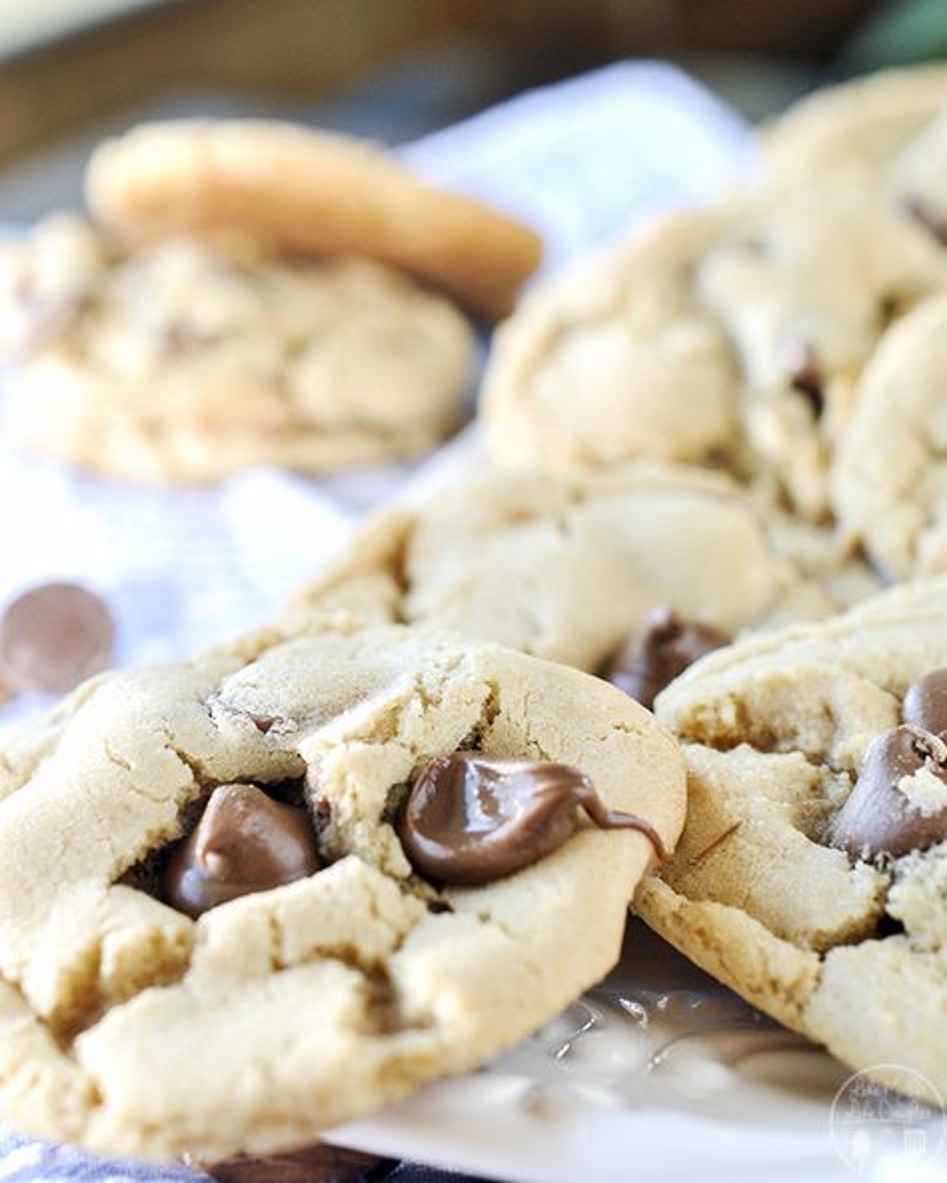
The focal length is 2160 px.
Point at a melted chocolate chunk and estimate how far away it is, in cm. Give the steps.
Pixel: (498, 816)
Edge pixels: (398, 824), (642, 818)
Apparent size = sqrt((642 - 398)^2 + (824 - 818)^2) = 244 px
Physical size: about 2.5 cm
Depth = focal length * physical size / apparent size = 2160 * 2.5 / 244 = 22.1 cm
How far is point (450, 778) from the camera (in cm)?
22.9
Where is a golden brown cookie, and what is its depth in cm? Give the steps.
Pixel: (306, 204)
Edge pixels: (94, 156), (538, 256)
Apparent size = sqrt((538 - 94)^2 + (256 - 156)^2) = 455 px
Physical size: about 7.8 cm
Depth = focal length * physical size / apparent size = 2160 * 7.8 / 455 = 37.0 cm
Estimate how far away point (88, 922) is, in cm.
22.1
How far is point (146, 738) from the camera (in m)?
0.237
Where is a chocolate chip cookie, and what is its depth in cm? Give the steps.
Pixel: (582, 562)
Edge pixels: (298, 598), (854, 562)
Apparent size = sqrt((854 - 298)^2 + (598 - 562)^2) = 557 px
Physical size: about 7.5 cm
Depth = focal length * physical size / apparent size = 2160 * 7.5 / 557 = 29.1 cm
